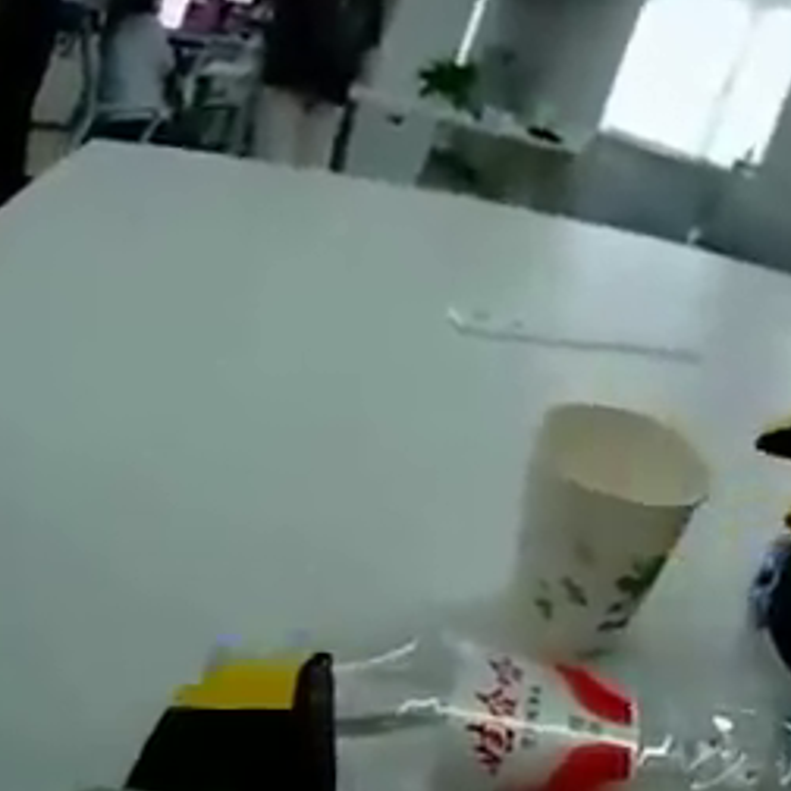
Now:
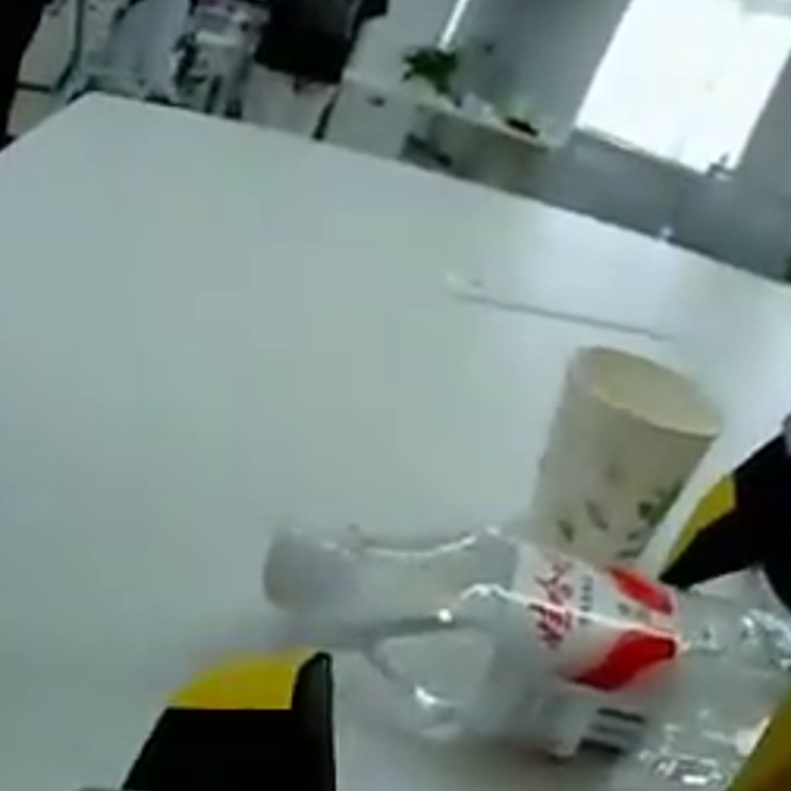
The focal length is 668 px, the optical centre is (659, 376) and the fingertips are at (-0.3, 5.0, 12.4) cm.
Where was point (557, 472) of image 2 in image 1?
[532, 548]
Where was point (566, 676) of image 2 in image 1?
out of view
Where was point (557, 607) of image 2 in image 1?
[499, 724]
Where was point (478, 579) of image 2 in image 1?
[416, 693]
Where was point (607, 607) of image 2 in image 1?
[557, 718]
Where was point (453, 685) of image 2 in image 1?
out of view
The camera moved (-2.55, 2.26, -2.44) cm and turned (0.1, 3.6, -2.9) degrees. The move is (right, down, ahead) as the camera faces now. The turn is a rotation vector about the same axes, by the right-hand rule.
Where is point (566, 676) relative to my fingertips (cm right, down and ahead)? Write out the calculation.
In image 1: out of view, so can't triangulate
Depth by eye: about 15.4 cm
Right of the camera: about -2.3 cm
Down from the camera: about 7.5 cm
From the fingertips = (right, down, depth) - fingertips = (-2.3, 7.5, 15.4) - (-0.3, 5.0, 12.4) = (-2.0, 2.5, 3.0) cm
Would the fingertips close on that exact spot? no
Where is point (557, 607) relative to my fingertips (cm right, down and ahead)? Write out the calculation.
In image 1: (499, 724)
Lens distortion: too large to triangulate
Depth by eye: about 16.3 cm
Right of the camera: about -2.6 cm
Down from the camera: about 5.9 cm
From the fingertips = (right, down, depth) - fingertips = (-2.6, 5.9, 16.3) - (-0.3, 5.0, 12.4) = (-2.3, 0.9, 3.9) cm
Would the fingertips close on that exact spot? no
